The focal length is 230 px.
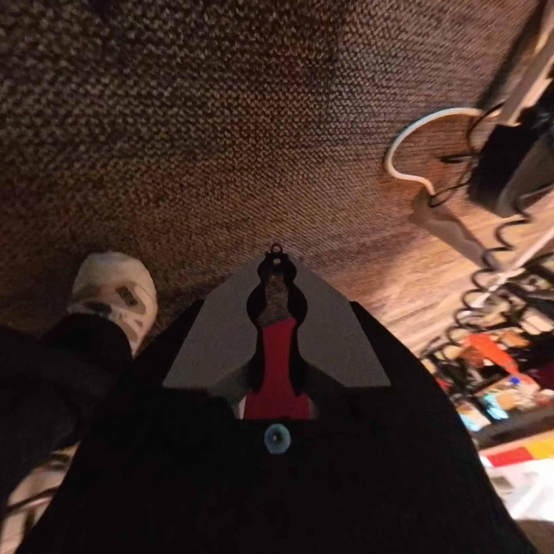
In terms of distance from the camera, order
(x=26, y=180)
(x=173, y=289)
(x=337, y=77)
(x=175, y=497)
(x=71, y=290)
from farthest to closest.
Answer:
(x=173, y=289) > (x=71, y=290) > (x=337, y=77) > (x=26, y=180) > (x=175, y=497)

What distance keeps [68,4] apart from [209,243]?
0.256 m

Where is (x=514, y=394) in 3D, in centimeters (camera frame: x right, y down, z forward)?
(314.3, 155.5, 308.2)

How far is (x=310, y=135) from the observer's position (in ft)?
1.081

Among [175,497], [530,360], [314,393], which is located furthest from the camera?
[530,360]

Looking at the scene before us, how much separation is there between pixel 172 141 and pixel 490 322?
9.810ft

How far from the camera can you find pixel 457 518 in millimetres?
40

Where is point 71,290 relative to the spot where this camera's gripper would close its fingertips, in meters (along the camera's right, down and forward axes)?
(-0.293, 0.034, 0.180)

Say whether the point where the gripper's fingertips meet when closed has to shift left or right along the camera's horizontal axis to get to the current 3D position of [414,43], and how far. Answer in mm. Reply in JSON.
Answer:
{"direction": "right", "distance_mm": 180}

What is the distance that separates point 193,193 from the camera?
0.312 m

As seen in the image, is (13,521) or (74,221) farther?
(13,521)

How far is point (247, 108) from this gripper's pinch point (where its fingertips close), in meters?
0.224

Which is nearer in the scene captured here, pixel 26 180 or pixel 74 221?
pixel 26 180

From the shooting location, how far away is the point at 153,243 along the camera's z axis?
1.102 ft

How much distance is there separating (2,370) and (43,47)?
0.259m

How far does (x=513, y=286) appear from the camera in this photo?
5.206ft

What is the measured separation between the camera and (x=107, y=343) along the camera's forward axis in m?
0.276

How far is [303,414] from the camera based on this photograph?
447mm

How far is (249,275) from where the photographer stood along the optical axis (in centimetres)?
11.0

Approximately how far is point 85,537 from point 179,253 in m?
0.356

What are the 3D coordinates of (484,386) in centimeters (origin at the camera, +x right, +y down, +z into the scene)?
(301.9, 158.6, 337.5)

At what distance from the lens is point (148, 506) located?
1.61 inches

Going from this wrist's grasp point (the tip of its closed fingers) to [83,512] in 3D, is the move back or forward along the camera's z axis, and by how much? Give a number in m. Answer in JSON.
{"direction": "back", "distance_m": 0.113}

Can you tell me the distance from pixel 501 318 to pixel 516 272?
3.703 feet

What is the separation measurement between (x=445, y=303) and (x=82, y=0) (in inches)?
63.16

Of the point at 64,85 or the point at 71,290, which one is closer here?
the point at 64,85

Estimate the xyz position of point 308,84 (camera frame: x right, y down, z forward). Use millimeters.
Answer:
(38, -235, 284)
